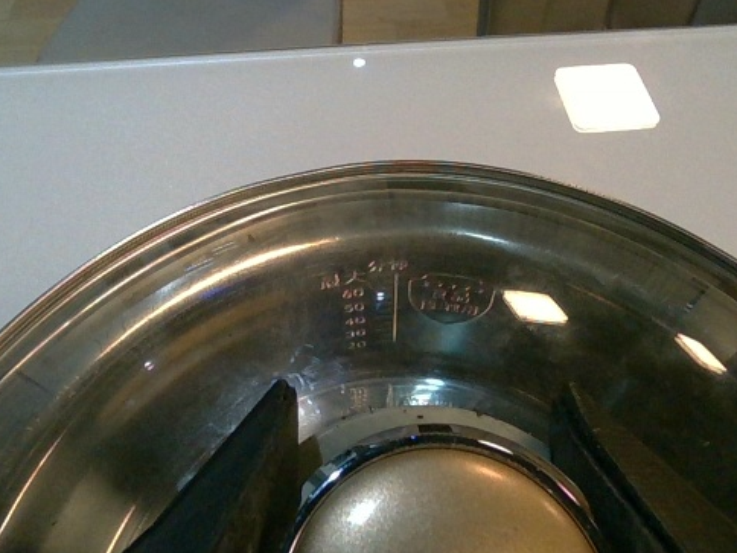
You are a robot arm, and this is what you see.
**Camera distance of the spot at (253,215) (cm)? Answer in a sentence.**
The spot at (253,215) is at a depth of 17.5 cm.

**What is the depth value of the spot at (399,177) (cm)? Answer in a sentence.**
The spot at (399,177) has a depth from the camera of 18.0 cm.

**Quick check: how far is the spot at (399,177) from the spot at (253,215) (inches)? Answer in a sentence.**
The spot at (253,215) lies at a distance from the spot at (399,177) of about 1.7 in.

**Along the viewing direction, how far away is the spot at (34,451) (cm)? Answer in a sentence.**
The spot at (34,451) lies at roughly 14.8 cm from the camera.

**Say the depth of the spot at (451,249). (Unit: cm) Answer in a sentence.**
Looking through the camera, the spot at (451,249) is about 17.7 cm away.

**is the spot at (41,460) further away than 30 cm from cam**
no

